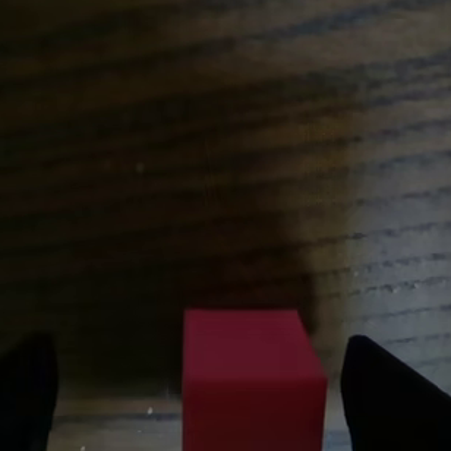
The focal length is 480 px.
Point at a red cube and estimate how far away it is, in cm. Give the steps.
Pixel: (254, 372)
Endpoints: (183, 380), (325, 380)
Size in pixels = 325 - 183 = 142 px
Real size ~ 2.3 cm
Depth = focal length * real size / size in pixels = 480 * 2.3 / 142 = 7.8 cm
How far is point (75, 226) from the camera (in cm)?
10.3
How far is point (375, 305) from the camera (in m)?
0.11
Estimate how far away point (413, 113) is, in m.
0.10
